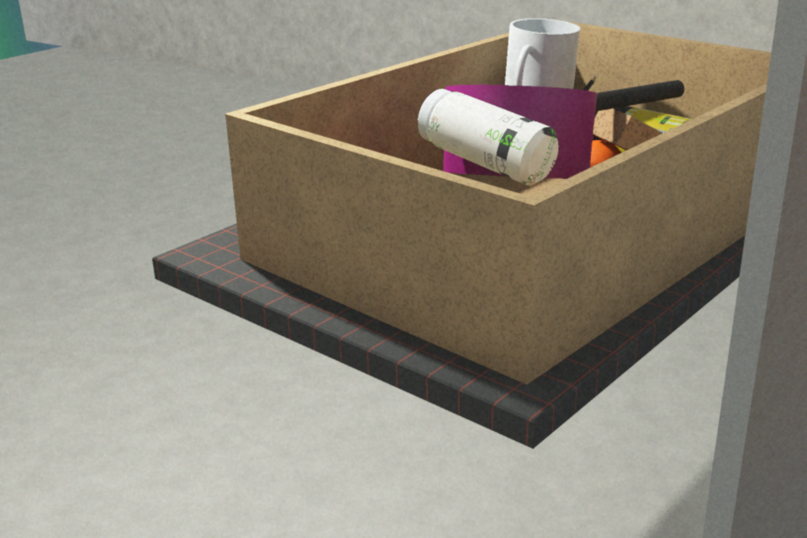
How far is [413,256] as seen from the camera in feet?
2.98

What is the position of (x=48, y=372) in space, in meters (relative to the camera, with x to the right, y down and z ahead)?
(-0.881, 0.258, 2.435)

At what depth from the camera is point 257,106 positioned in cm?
106.0

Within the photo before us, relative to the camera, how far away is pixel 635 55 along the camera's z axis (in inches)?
52.88

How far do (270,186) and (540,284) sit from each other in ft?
1.10

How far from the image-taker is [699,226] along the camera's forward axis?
1.04 metres

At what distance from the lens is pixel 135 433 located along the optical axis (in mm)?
2193

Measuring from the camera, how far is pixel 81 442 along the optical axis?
2.17 m

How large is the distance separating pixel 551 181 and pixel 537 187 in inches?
1.07

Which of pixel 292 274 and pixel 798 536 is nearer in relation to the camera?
pixel 798 536

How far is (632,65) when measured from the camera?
135.2 centimetres

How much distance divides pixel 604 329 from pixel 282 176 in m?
0.36

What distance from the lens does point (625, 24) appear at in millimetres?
3833

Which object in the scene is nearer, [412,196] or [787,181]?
[787,181]

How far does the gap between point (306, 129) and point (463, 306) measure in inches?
13.34

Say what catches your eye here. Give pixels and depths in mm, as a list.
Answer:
- mug (542,53): 1233 mm

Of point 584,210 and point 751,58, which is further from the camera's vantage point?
point 751,58

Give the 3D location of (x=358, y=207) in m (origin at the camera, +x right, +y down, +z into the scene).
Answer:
(-0.043, -0.059, 0.939)
